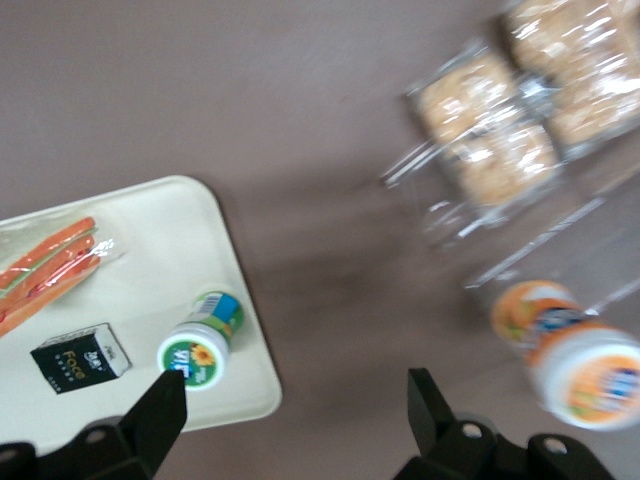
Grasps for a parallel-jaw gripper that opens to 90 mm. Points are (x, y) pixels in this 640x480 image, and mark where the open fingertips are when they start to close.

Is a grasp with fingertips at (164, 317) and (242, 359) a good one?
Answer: Yes

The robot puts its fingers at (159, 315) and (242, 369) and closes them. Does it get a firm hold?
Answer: Yes

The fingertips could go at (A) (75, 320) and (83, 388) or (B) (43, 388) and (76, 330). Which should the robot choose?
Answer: A

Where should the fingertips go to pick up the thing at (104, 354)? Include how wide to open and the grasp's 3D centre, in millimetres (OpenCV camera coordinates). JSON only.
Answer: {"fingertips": [[53, 324], [105, 384]], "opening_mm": 82, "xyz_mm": [-256, 120, 400]}

